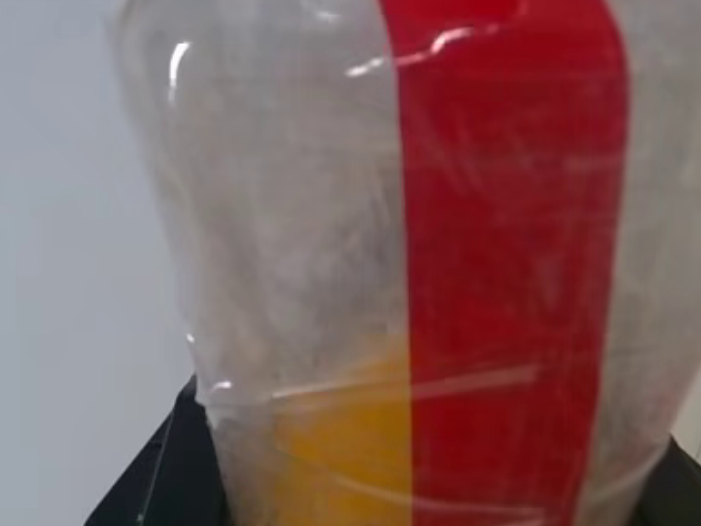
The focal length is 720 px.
The spot at column 325, row 481 appears at a camera distance of 61 millimetres.
The camera is separated from the spot at column 322, row 434 by 61 millimetres.
Relative to the camera, the spot at column 137, row 483 sits at a depth of 65 millimetres.
The distance between the lens and the spot at column 645, row 512 is 63 millimetres.
Looking through the camera, the spot at column 336, row 452 is about 61 millimetres away.
From where the picture was taken, the spot at column 256, row 447 is about 63 millimetres away.
From where the picture was taken, the spot at column 315, row 423 is about 61 millimetres away.
